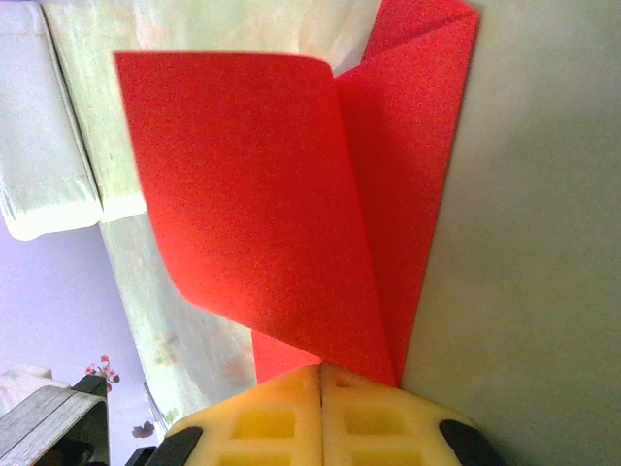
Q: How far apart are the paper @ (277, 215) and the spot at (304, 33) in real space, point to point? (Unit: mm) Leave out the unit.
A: 36
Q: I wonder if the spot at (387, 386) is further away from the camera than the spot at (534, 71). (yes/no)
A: Yes.
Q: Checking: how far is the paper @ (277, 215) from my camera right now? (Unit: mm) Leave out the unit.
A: 67
